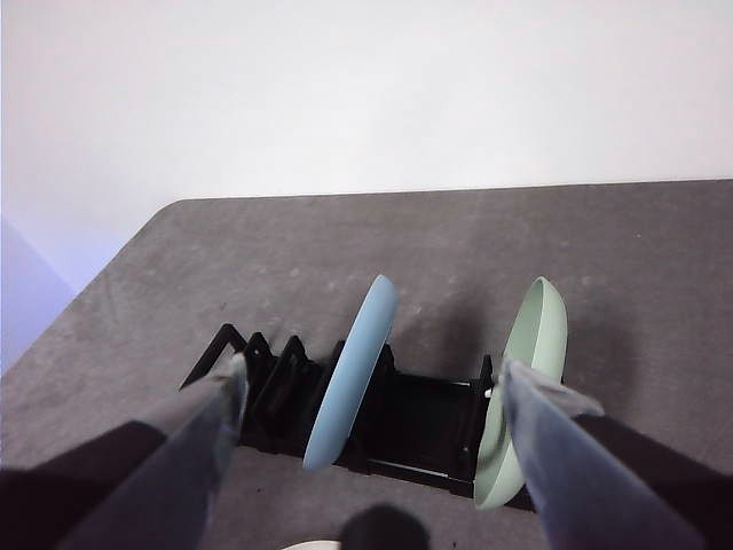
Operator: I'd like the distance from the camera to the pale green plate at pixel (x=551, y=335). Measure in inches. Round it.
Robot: Approximately 15in.
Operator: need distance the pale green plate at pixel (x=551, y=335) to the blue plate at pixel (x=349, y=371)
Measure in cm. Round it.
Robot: They're about 16cm apart.
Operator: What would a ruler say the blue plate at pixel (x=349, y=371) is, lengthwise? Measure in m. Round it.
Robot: 0.18m end to end.
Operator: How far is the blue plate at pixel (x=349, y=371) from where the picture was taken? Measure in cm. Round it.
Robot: Approximately 41cm.
